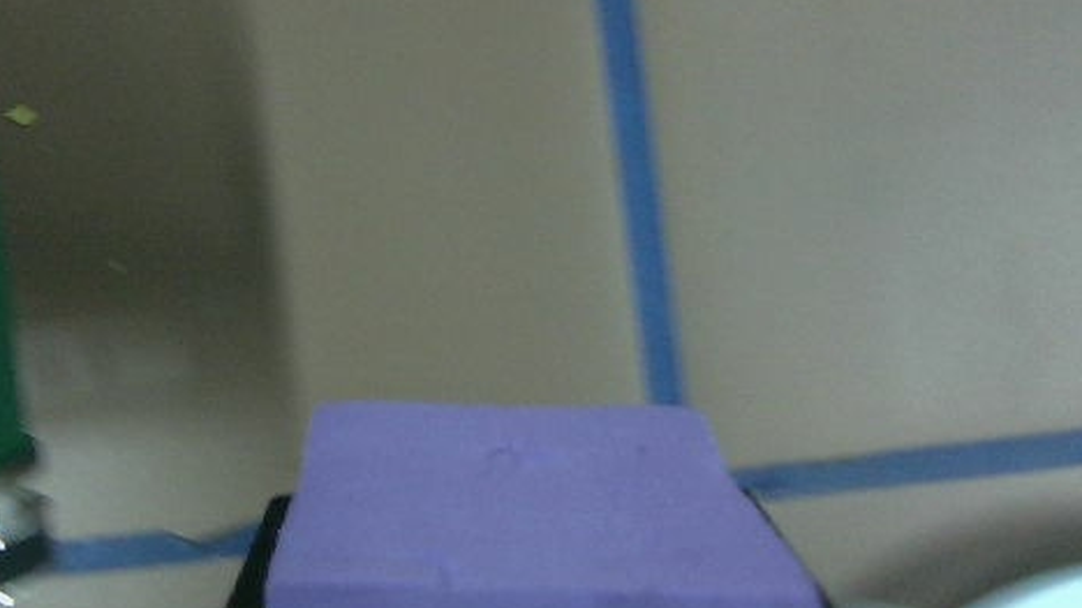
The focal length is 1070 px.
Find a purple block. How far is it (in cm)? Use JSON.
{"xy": [678, 597], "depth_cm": 11.5}
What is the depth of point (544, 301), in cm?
29.5
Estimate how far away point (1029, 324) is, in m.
0.289
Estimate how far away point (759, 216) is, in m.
0.291
